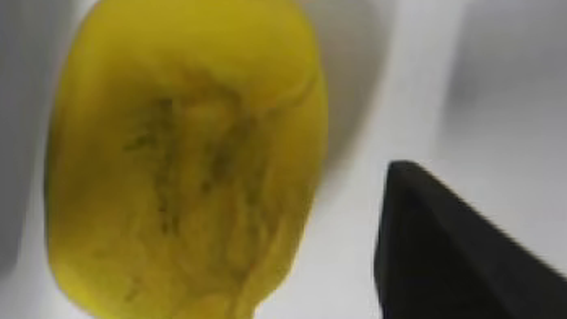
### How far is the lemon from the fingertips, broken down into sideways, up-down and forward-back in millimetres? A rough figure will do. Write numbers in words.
three millimetres right; thirteen millimetres up; one millimetre forward

